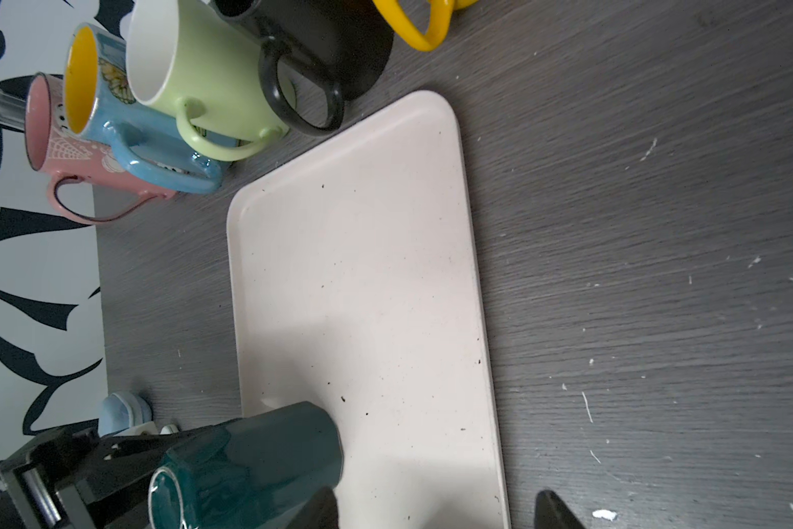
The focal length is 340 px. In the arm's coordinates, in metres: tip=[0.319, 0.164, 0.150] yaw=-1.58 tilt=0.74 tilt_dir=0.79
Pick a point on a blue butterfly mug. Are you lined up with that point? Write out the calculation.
Blue butterfly mug: at (111, 120)
Spot straight below the gripper: (554, 401)
Offset right in the image ≈ -0.321 m
Offset up in the image ≈ 0.203 m
Image right, in the arm's axes = (cos(yaw), sin(yaw)) = (cos(-1.58), sin(-1.58)) = (-0.009, -1.000)
Image up, in the arm's axes = (-sin(yaw), cos(yaw)) = (1.000, -0.009)
Move = offset right × image right + offset up × image up = -0.321 × (-0.009, -1.000) + 0.203 × (1.000, -0.009) = (0.206, 0.319) m
Goal = tip + move = (0.319, 0.164) + (0.206, 0.319) = (0.525, 0.483) m
Length of the move = √(0.206² + 0.319²) = 0.380 m
Lined up (within 0.02 m)? 0.380 ≥ 0.02, so no
